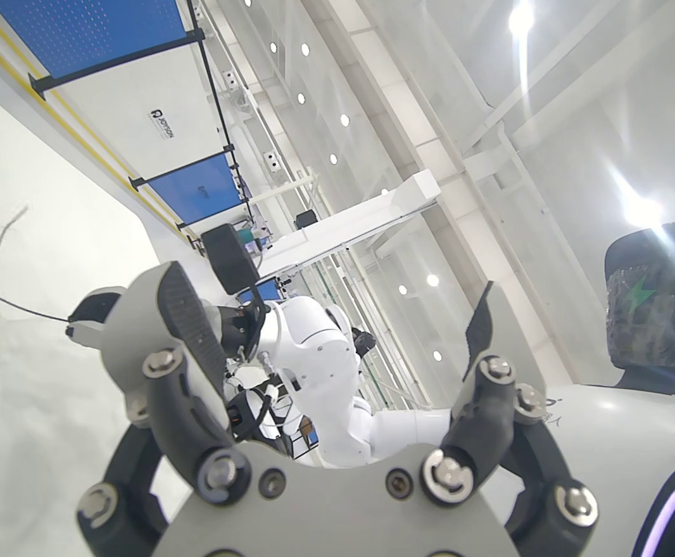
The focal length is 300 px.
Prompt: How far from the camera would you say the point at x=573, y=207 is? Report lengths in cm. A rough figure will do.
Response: around 300 cm

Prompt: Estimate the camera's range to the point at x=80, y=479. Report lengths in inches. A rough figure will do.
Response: around 10 in

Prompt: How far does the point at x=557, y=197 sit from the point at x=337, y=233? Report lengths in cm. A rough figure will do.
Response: around 257 cm

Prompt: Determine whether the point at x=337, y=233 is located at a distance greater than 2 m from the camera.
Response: yes

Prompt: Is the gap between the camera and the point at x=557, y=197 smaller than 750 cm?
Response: yes

